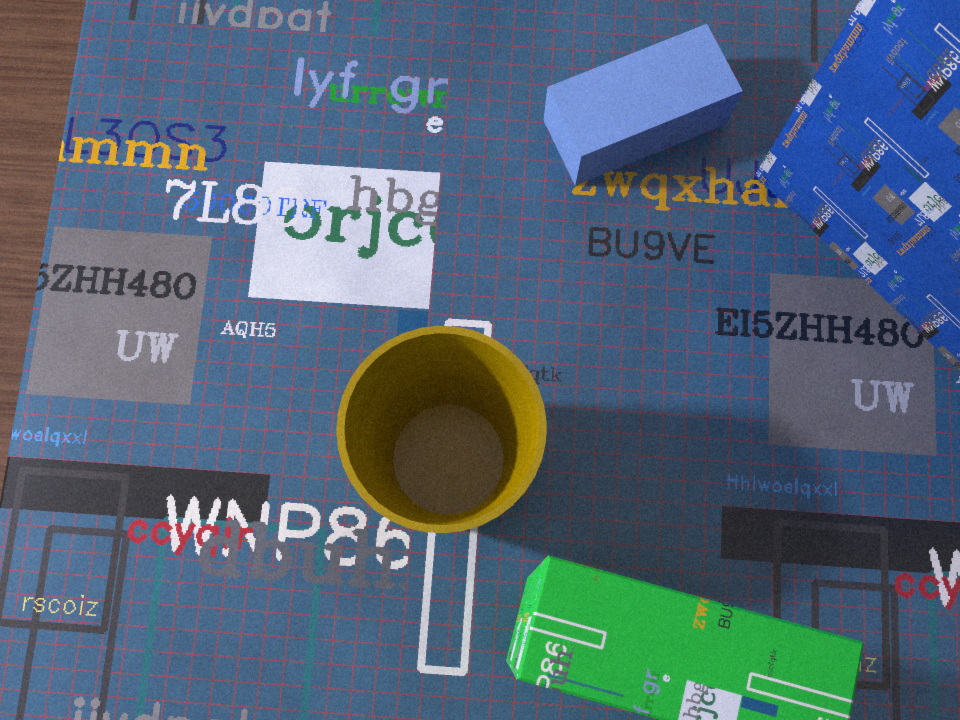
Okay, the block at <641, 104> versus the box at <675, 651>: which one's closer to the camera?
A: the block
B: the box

B

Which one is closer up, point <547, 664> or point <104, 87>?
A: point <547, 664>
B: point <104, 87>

A

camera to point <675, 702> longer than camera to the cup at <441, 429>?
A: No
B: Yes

A

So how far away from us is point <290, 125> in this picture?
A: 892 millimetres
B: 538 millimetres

B

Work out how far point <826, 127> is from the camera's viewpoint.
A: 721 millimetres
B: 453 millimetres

B

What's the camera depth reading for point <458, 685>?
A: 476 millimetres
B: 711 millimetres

A

